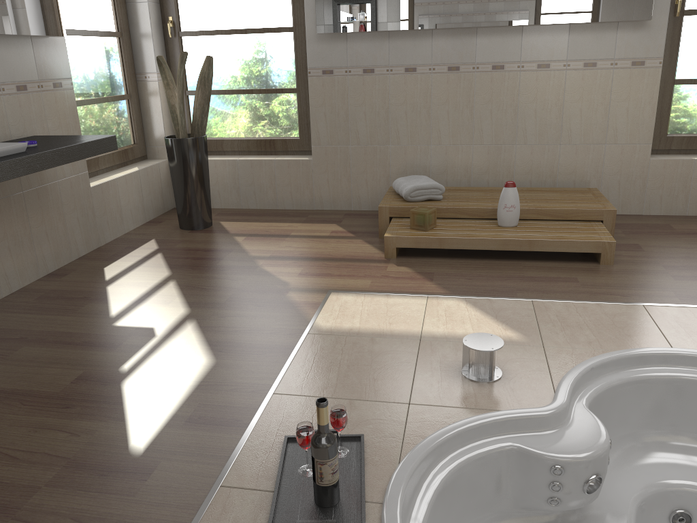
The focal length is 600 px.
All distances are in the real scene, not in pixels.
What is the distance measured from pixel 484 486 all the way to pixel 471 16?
125 inches

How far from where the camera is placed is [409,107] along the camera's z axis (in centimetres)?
439

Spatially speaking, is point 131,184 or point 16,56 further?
point 131,184

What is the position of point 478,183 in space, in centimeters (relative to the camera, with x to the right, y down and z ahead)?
(97, -58, 447)

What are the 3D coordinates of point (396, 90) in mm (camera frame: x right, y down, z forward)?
(347, -1235, 4371)

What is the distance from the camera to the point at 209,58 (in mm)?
4098

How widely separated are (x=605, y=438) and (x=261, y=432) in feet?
3.64

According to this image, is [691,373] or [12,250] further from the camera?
[12,250]

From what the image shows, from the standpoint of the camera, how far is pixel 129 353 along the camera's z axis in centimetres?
252

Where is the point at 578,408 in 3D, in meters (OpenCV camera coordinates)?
(0.81, 0.52, 2.11)

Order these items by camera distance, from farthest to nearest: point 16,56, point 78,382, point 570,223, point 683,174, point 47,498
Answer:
point 683,174 > point 570,223 > point 16,56 > point 78,382 > point 47,498

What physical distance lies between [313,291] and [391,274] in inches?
18.7

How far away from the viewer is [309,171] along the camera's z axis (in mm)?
4684

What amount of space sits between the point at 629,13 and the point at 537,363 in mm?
2727

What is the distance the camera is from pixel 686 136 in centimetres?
426

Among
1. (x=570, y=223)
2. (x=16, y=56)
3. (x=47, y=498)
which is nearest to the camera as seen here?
(x=47, y=498)

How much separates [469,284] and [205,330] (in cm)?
135

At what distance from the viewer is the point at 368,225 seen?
4283 mm

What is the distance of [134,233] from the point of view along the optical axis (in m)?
4.29

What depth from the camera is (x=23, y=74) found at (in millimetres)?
3264

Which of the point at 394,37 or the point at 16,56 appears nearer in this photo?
the point at 16,56

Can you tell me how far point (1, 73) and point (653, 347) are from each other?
334 centimetres

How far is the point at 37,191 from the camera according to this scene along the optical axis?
339 cm
